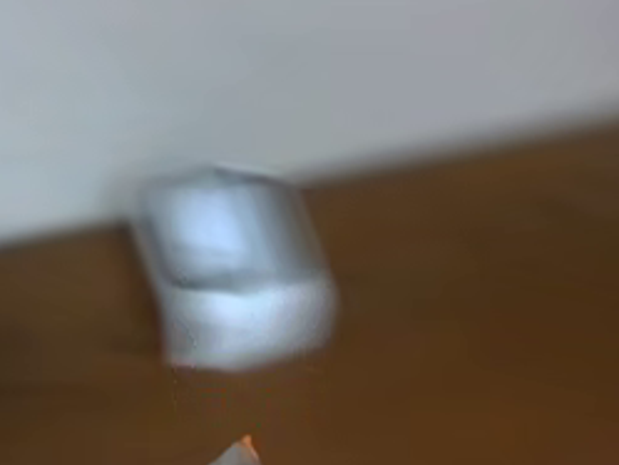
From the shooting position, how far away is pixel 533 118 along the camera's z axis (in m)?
0.830

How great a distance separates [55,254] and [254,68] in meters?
0.207

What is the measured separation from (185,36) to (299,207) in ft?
0.719

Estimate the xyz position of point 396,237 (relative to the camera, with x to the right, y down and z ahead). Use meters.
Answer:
(0.071, 0.005, 0.718)

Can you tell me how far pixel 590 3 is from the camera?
72.8cm

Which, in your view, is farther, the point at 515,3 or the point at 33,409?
the point at 515,3

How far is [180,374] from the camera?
570mm

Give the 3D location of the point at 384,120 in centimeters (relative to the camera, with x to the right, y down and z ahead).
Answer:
(6.0, -9.6, 71.4)

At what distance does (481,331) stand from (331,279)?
0.126 meters

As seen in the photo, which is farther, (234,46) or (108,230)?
(108,230)

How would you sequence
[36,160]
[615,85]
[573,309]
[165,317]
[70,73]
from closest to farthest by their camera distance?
[70,73] < [36,160] < [165,317] < [573,309] < [615,85]

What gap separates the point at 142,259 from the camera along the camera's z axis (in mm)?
624

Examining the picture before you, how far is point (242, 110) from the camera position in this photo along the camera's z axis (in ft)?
2.018

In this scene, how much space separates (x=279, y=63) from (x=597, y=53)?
0.347 m

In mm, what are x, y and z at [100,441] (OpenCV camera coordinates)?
(-139, 139, 520)

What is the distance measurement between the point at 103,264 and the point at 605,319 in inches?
16.62

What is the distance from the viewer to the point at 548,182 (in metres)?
0.823

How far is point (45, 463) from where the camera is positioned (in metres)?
0.499

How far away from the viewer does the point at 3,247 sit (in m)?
0.593

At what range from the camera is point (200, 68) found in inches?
22.10

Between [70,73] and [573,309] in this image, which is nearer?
[70,73]

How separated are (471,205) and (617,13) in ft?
0.676

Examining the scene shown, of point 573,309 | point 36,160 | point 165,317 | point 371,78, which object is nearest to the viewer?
point 36,160
